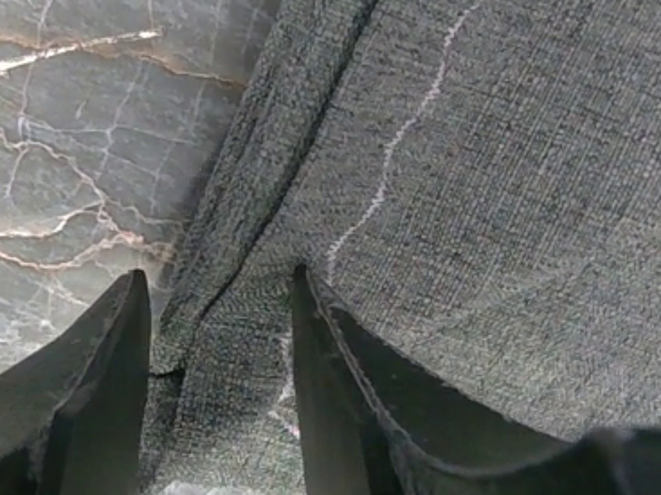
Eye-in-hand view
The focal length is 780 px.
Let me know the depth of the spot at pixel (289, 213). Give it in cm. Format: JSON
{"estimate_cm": 15}
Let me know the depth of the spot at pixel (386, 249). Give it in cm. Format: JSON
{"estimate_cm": 16}
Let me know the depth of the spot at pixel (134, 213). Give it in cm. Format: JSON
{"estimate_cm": 15}
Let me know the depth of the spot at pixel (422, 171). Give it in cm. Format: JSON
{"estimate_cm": 15}
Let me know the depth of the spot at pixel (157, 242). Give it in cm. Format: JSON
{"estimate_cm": 16}
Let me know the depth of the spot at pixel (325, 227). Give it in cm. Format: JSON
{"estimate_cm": 16}
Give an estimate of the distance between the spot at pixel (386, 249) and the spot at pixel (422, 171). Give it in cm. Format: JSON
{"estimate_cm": 2}
